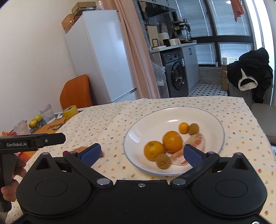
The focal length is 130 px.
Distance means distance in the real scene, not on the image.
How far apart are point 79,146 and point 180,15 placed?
3.016 metres

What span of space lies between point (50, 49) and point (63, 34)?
233mm

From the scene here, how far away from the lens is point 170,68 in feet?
5.345

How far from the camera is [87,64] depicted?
104.4cm

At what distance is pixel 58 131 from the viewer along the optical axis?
1.522ft

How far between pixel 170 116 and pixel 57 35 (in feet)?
5.010

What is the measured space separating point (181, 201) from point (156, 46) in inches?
70.04

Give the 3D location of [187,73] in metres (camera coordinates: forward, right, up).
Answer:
(2.026, 0.772, 0.691)

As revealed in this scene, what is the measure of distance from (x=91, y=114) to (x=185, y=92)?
1.796 m

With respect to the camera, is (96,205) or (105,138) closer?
(96,205)

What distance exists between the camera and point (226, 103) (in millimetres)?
351

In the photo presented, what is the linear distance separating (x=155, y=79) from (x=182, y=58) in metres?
0.860

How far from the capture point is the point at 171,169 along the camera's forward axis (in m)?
0.203

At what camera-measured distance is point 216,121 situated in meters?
0.240

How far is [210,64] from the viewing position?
2267 mm

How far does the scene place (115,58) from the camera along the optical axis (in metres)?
1.058

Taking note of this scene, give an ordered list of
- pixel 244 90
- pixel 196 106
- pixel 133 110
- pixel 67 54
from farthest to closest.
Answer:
pixel 67 54 → pixel 244 90 → pixel 133 110 → pixel 196 106

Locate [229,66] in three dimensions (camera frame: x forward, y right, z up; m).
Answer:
(0.858, 0.745, 0.409)

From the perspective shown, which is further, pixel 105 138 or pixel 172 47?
pixel 172 47

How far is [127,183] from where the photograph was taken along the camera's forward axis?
5.6cm

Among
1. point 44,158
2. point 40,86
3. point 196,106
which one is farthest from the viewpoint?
point 40,86

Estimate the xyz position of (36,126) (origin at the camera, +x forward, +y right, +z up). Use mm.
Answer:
(644, -703, -86)

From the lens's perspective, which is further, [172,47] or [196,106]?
[172,47]
